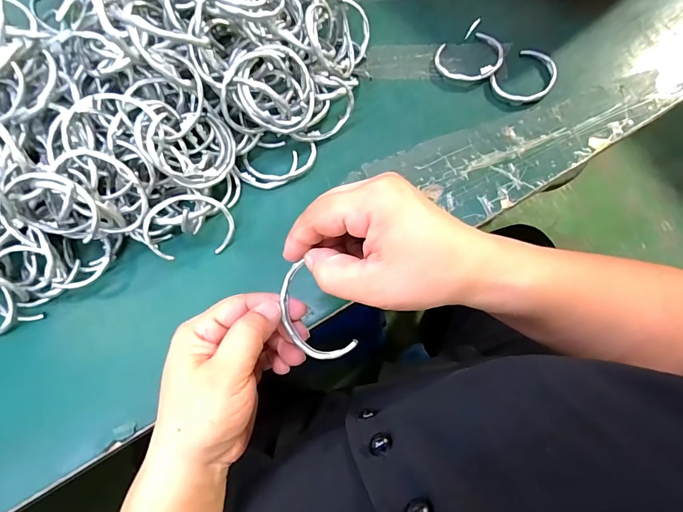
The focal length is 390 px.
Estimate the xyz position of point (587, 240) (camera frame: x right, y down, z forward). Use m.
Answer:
(0.686, -0.043, 1.057)

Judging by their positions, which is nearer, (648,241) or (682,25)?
(682,25)

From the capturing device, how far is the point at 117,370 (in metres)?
0.336

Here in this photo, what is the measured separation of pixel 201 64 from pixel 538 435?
13.25 inches

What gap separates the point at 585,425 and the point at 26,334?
0.406 m

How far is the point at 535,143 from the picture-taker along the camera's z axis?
14.20 inches

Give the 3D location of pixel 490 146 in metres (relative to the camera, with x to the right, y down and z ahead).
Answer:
(0.142, -0.104, 0.364)

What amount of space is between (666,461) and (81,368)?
0.392m

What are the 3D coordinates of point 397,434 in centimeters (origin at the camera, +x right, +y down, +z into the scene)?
(2.8, 8.9, 19.5)

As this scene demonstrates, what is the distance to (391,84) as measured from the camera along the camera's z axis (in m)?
0.388

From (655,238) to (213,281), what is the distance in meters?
1.190

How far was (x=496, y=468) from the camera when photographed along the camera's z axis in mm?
158

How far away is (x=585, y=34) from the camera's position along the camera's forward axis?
39.1cm

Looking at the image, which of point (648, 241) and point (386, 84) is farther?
point (648, 241)

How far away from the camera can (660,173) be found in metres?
1.105

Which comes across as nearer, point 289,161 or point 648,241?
point 289,161

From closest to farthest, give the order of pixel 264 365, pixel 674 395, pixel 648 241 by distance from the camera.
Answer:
pixel 674 395, pixel 264 365, pixel 648 241

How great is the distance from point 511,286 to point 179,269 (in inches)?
10.59

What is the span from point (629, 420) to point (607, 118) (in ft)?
1.043

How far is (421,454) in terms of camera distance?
176 mm

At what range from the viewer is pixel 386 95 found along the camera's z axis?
38.5 centimetres

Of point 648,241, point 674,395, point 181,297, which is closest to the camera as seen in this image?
point 674,395

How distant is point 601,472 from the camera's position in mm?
145
